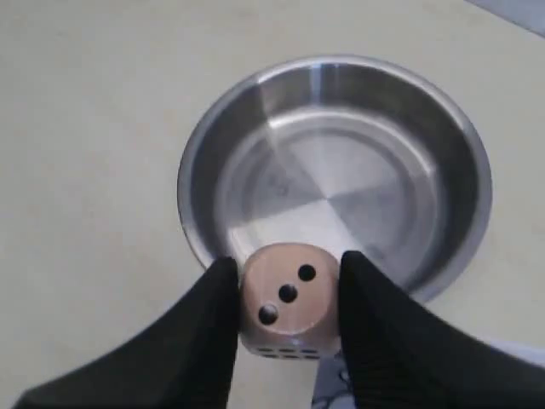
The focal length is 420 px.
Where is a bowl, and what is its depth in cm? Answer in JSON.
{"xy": [337, 153], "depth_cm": 30.2}
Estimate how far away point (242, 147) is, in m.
0.303
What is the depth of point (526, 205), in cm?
27.4
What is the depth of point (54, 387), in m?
0.061
